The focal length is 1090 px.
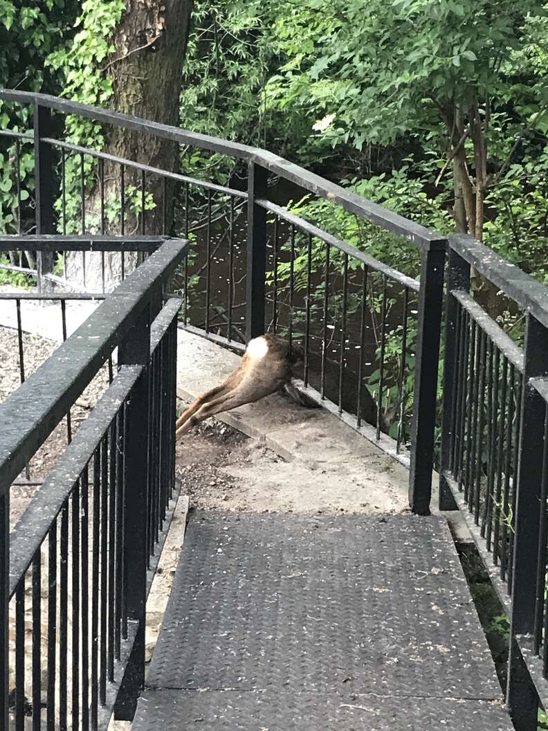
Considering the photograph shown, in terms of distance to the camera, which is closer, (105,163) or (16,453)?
(16,453)

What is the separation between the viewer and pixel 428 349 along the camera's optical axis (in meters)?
4.03

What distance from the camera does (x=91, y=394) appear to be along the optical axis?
588 centimetres

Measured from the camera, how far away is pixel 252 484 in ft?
15.2

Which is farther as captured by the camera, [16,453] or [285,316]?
[285,316]

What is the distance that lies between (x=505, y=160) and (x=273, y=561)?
5.60 meters

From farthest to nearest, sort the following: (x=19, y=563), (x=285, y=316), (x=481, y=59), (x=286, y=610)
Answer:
(x=285, y=316) → (x=481, y=59) → (x=286, y=610) → (x=19, y=563)

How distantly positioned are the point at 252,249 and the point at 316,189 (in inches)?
35.1

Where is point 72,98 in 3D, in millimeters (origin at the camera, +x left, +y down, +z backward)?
(1505, -1990, -8125)

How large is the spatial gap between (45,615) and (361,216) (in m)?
1.94

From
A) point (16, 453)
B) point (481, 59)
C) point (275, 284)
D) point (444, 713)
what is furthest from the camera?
point (481, 59)

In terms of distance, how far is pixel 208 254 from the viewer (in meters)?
6.16

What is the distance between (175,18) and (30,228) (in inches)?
109

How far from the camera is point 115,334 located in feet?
7.25

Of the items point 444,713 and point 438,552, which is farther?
point 438,552

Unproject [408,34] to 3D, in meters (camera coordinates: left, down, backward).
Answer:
(-0.86, -2.13, -6.99)

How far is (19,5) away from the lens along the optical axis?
936 cm

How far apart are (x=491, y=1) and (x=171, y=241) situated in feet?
13.1

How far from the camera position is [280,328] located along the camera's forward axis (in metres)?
11.9

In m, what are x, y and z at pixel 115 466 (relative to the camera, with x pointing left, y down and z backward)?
(0.36, 0.23, -2.49)

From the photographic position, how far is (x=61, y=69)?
30.9 feet

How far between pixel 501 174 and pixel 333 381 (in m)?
3.84

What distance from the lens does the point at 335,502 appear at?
4.36 metres
